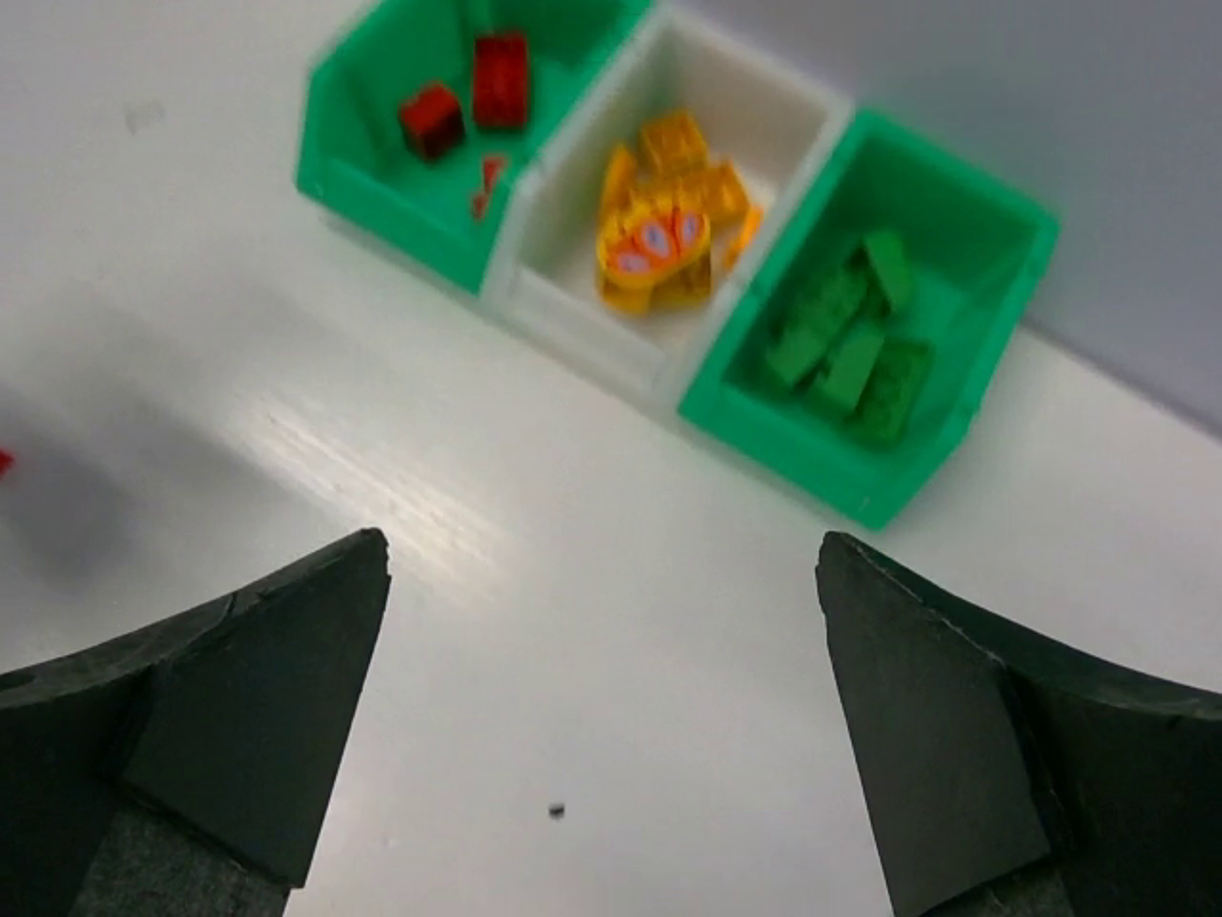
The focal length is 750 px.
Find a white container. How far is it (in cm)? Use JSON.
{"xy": [774, 123], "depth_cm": 41.6}
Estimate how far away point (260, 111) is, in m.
0.453
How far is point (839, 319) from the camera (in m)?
0.416
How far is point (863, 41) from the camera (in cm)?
35.9
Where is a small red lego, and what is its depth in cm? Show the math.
Location: (430, 119)
Opposite edges: (408, 140), (459, 103)
Apparent size = sqrt((459 - 408)^2 + (140 - 103)^2) = 63 px
Physical size: about 3.6 cm
Distance = focal length * physical size / apparent size = 750 * 3.6 / 63 = 42.9 cm
